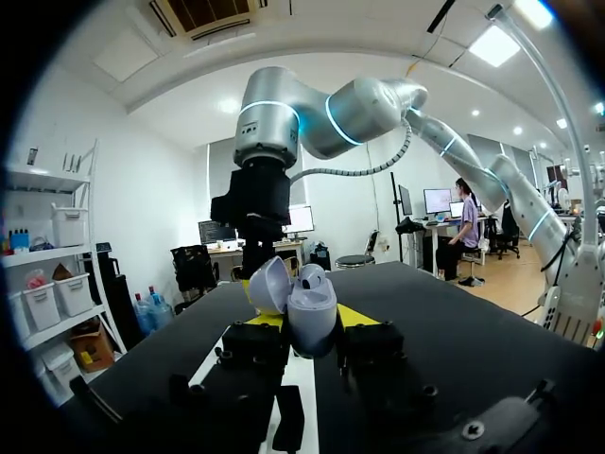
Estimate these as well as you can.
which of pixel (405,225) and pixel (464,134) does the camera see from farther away Pixel (464,134)
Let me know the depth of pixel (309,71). About 1.57 m
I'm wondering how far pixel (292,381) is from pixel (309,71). About 2.29 m
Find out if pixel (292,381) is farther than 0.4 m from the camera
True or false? False
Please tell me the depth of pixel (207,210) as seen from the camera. About 2.87 m
